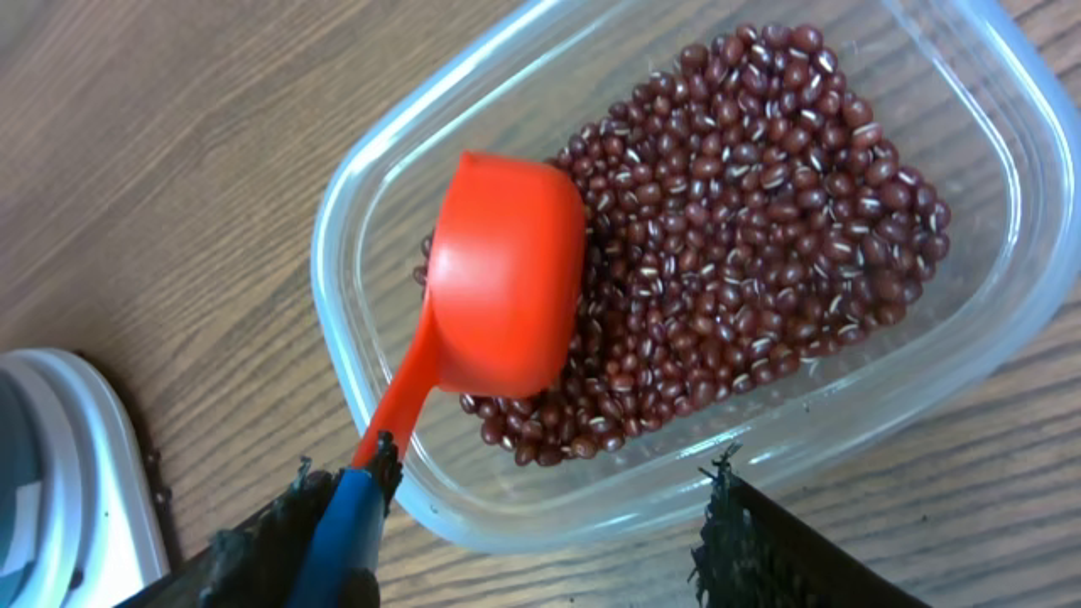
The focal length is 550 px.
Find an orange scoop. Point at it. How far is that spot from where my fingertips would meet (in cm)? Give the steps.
Where the fingertips would meet: at (535, 503), depth: about 9.5 cm
Orange scoop: at (509, 244), depth: about 13.2 cm
Forward = object depth - fingertip depth = 13.2 - 9.5 = 3.7 cm
Right of the fingertips: about -0.6 cm
Down from the fingertips: about -4.9 cm
Distance = sqrt(forward^2 + right^2 + down^2) = sqrt(3.7^2 + (-0.6)^2 + (-4.9)^2) = 6.2 cm
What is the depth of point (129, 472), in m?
0.26
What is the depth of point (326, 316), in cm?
14.4
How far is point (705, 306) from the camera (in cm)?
15.3
